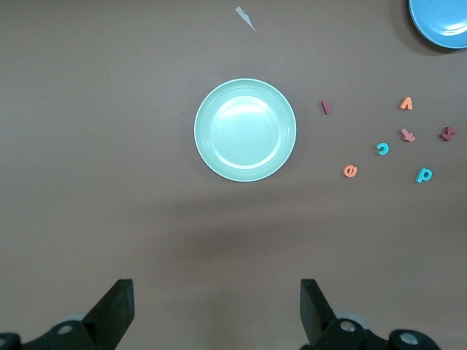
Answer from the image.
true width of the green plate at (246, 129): 19.8 cm
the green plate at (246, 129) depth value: 56.3 cm
